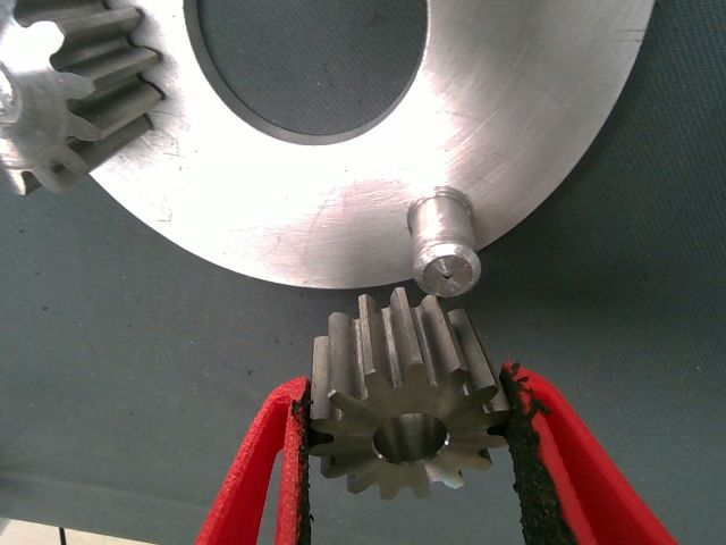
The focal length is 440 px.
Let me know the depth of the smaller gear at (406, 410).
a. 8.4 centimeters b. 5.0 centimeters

a. 8.4 centimeters

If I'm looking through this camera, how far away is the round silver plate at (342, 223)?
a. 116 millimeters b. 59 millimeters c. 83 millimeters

a. 116 millimeters

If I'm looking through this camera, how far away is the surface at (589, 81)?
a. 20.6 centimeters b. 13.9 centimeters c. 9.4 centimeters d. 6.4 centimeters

c. 9.4 centimeters

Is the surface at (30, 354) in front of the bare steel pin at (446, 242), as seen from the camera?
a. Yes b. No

b. No

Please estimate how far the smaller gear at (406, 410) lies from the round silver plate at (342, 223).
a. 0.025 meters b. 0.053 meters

b. 0.053 meters

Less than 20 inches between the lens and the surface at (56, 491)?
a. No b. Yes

b. Yes

